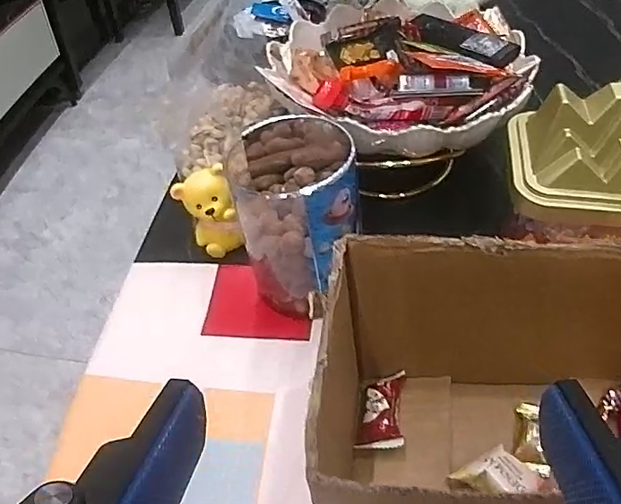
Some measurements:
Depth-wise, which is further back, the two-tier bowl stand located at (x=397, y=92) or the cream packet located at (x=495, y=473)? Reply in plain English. Probably the two-tier bowl stand.
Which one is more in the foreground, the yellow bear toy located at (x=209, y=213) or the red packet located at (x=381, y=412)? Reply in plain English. The red packet, it seems.
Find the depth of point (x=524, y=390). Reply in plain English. It's roughly 384 mm from the lens.
